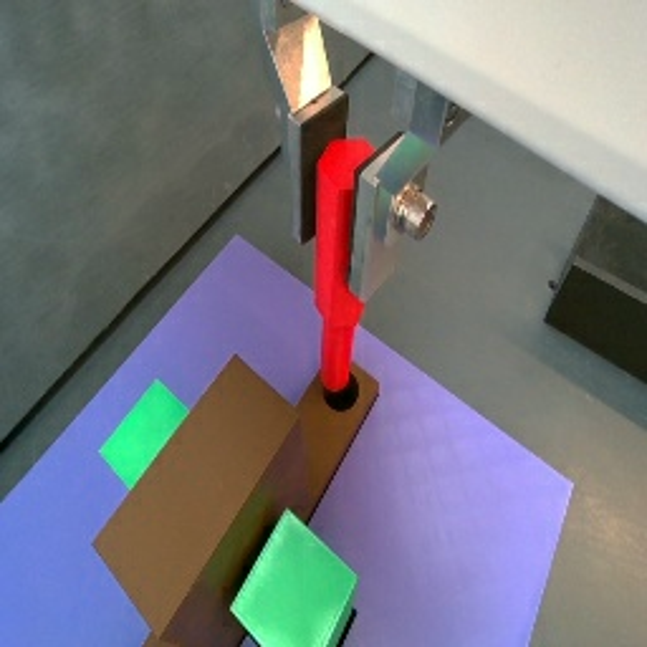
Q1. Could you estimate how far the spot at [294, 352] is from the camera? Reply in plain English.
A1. Seen from the camera, the spot at [294, 352] lies at a depth of 23.4 cm.

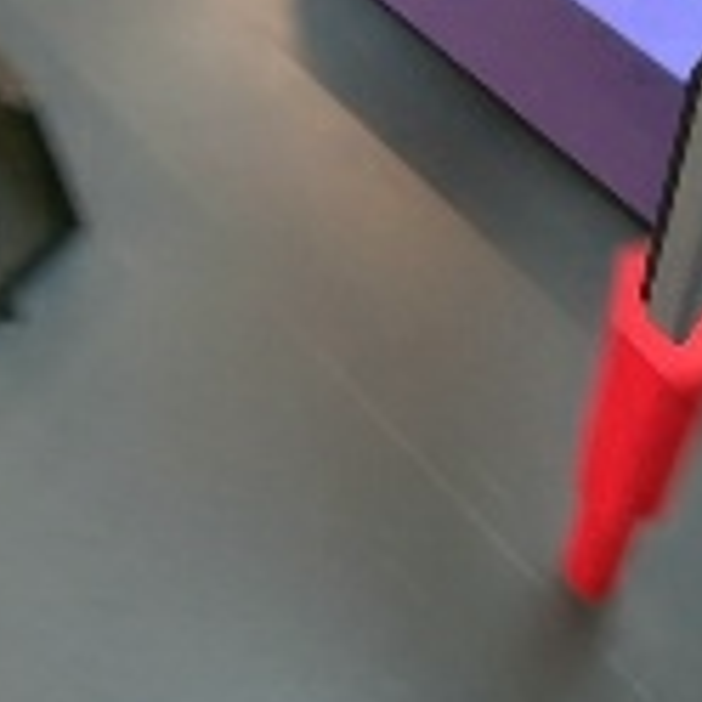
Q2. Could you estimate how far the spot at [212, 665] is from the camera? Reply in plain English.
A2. Seen from the camera, the spot at [212, 665] lies at a depth of 23.9 cm.

